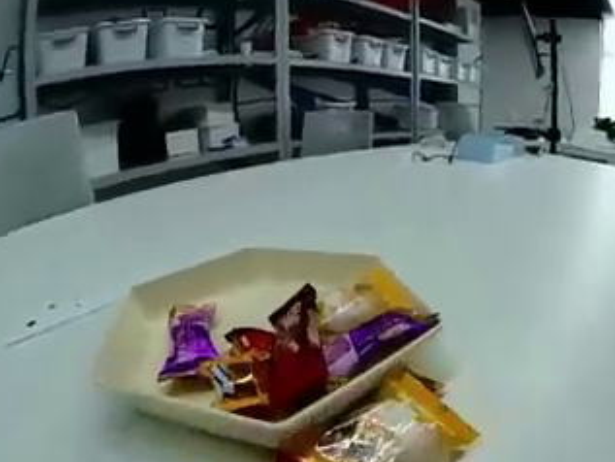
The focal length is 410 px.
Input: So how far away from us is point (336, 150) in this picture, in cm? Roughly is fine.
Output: 250
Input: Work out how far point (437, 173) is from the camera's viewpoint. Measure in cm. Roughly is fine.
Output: 93
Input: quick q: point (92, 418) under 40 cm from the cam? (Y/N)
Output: Y.
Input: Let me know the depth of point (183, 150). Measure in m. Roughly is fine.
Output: 2.37
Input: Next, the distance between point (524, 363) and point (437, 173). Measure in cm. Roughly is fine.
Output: 77
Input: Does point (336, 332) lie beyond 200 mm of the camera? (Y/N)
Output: Y.
